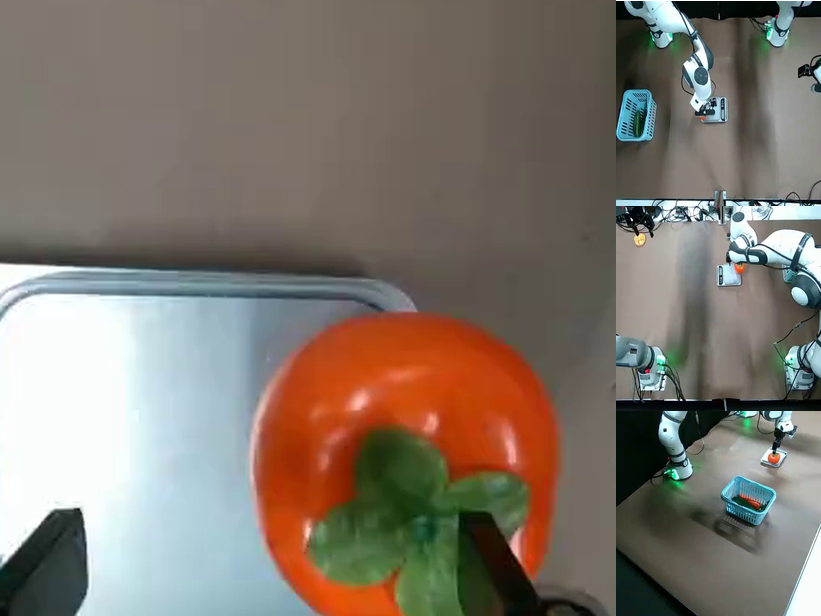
For alignment with the scale @ (136, 465), would you move the gripper left or right?
[A] right
[B] left
[B]
In the wrist camera image, does the gripper need to move up or down to point straight at the tomato @ (406, 465)?
[A] up
[B] down
[A]
Q: lateral offset of the tomato @ (406, 465) from the end effector's fingertips.
[A] 0.031 meters to the right
[B] 0.031 meters to the left
[A]
How far forward of the tool tip is the scale @ (136, 465), along the tool axis?
[A] 0.065 meters
[B] 0.032 meters
[A]
